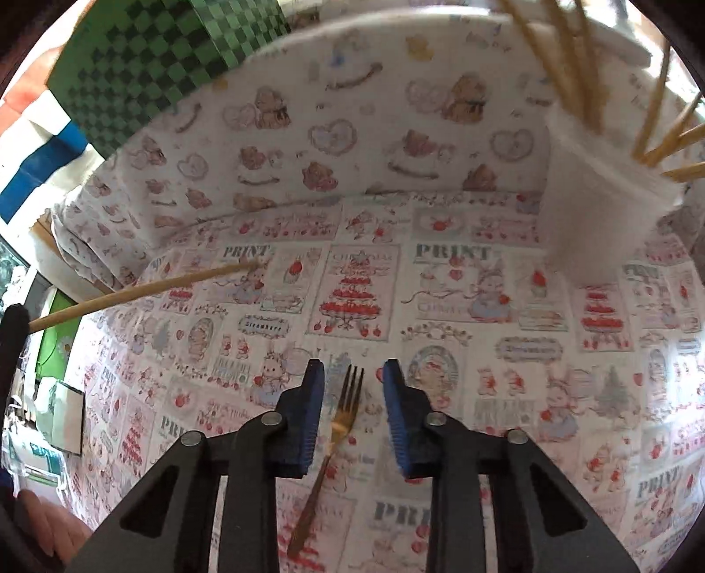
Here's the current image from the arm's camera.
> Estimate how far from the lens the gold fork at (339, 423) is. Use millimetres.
137
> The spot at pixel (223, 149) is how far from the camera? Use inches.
7.1
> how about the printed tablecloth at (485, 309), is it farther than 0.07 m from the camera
Yes
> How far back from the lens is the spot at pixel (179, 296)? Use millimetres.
226
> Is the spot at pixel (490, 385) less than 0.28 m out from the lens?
Yes
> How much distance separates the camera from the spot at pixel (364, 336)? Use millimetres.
162
